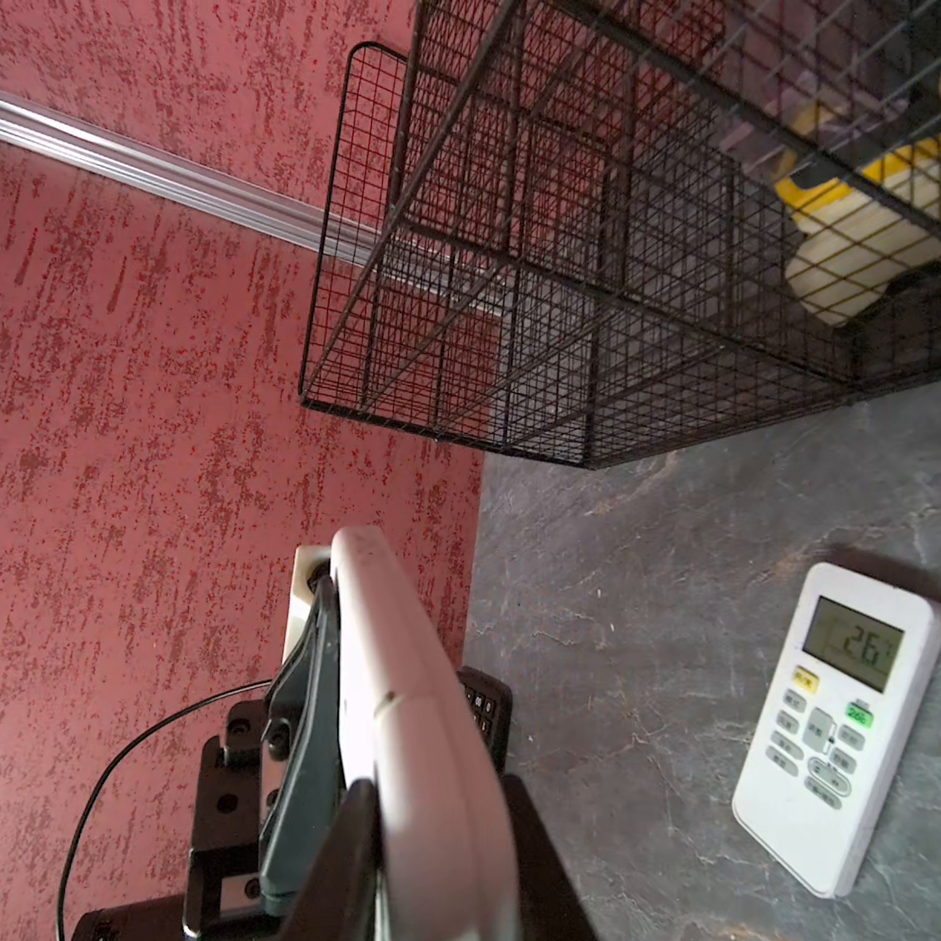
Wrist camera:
Input: Guess the length of the white remote control.
A. 12.9 centimetres B. 5.9 centimetres
Output: A
Input: What is the depth value of the white remote control?
A. 45.2 centimetres B. 13.3 centimetres C. 24.5 centimetres D. 83.3 centimetres
Output: C
